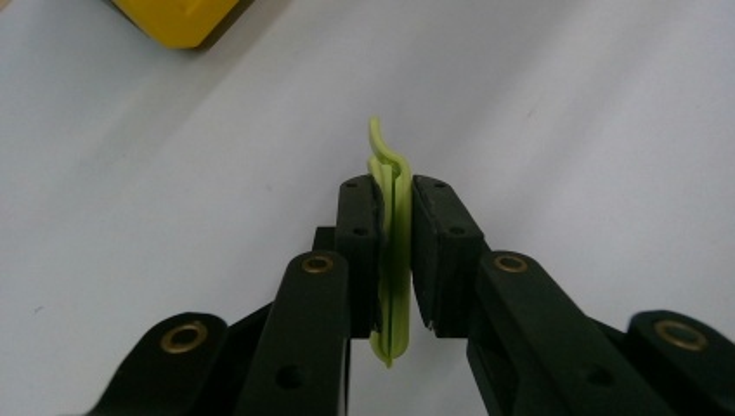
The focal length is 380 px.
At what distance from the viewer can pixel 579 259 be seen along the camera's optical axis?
0.419 feet

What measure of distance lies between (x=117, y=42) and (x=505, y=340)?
23.6 centimetres

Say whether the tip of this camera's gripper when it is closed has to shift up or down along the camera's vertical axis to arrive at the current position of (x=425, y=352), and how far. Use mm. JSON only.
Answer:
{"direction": "down", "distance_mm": 42}

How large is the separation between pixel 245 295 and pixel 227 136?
72mm

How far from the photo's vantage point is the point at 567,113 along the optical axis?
0.470 ft

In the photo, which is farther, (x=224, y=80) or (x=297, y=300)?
(x=224, y=80)

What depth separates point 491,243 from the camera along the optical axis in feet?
0.441

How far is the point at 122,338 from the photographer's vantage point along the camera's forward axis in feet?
0.487

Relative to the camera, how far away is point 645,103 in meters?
0.139

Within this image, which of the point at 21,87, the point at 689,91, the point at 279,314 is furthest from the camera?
the point at 21,87

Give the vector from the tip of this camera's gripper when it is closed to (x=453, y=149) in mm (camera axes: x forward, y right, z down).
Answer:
(34, 24, -30)

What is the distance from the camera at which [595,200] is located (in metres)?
0.132

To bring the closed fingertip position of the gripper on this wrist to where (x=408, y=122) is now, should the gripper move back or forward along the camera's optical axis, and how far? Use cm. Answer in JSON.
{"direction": "forward", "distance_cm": 4.1}

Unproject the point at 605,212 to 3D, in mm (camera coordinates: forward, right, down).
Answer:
(130, 83, 1)

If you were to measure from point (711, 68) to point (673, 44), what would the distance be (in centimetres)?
1.6

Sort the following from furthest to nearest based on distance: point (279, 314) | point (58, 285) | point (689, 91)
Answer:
point (58, 285) → point (689, 91) → point (279, 314)

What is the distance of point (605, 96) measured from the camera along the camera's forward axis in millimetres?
143

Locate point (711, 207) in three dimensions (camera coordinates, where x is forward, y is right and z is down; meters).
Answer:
(0.125, 0.115, 0.000)

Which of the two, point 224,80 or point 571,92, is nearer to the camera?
point 571,92

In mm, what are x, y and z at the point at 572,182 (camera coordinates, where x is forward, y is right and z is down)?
(135, 74, -9)

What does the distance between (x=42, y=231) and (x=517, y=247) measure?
0.674 ft

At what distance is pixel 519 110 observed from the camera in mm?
147

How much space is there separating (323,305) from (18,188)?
202 millimetres

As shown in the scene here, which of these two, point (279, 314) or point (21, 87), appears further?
point (21, 87)

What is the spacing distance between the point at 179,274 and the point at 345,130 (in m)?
0.090

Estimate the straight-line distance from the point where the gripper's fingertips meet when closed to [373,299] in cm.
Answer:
3.4

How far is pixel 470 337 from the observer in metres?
0.081
